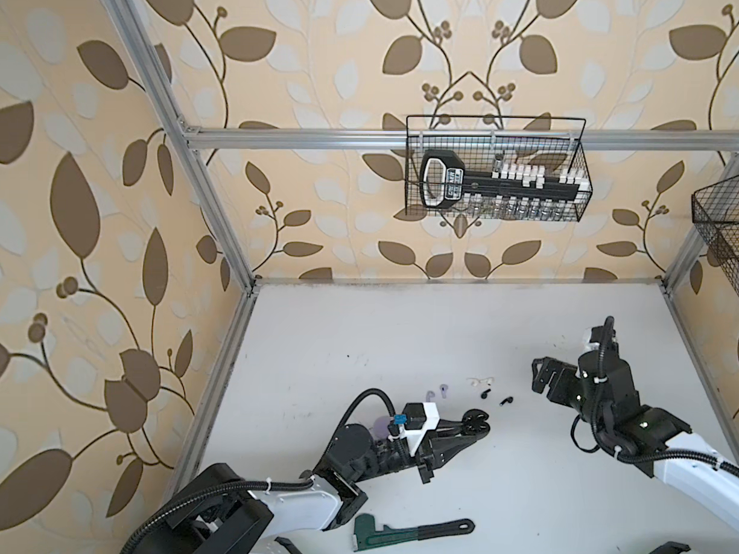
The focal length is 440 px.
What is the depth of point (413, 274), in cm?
124.1
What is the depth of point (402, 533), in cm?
80.3
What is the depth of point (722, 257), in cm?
83.3
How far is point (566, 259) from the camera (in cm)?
120.1
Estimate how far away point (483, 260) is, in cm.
120.6
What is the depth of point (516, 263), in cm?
122.0
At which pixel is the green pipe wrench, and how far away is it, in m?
(367, 535), 0.801 m
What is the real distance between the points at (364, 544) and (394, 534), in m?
0.056
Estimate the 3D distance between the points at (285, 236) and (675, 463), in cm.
99.1
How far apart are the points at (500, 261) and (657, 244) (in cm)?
40.9
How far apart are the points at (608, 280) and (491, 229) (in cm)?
38.8
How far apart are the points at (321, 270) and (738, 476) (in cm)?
104.2
